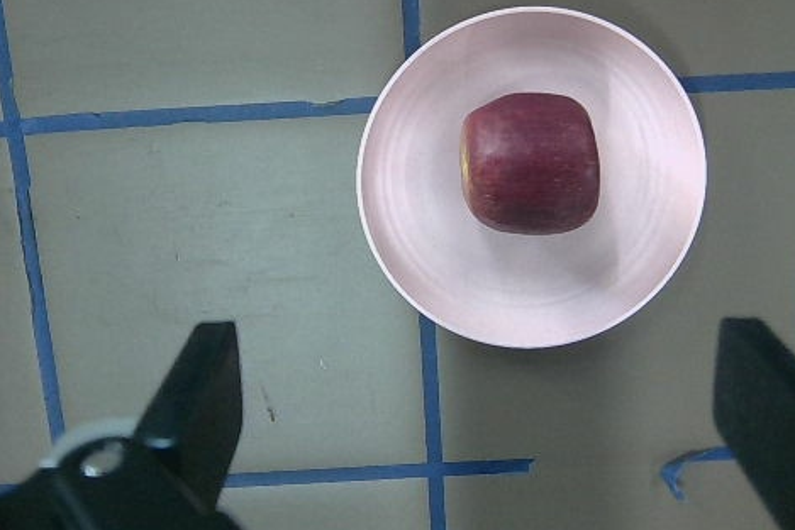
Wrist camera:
How far must the end effector move forward until its tips are level with the apple at (531, 168)?
a. 19 in b. 9 in
b
Is the apple at (531, 168) positioned to the left or right of the gripper in this frame?
a. right b. left
a
